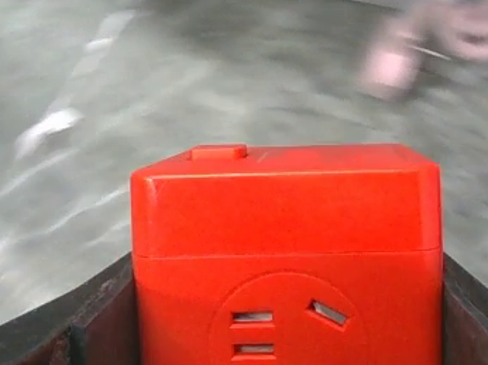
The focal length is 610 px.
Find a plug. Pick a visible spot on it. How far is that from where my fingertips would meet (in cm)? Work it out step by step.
Where the fingertips would meet: at (297, 258), depth ≈ 14.9 cm
Plug: at (287, 234), depth ≈ 11.3 cm
Forward = object depth − fingertip depth = 11.3 − 14.9 = -3.6 cm
Right of the fingertips ≈ -0.1 cm
Down from the fingertips ≈ -0.9 cm
Distance = √(forward² + right² + down²) = √((-3.6)² + (-0.1)² + (-0.9)²) = 3.7 cm
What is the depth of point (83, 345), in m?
0.091
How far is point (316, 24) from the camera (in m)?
0.303
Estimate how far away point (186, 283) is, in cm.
11.4
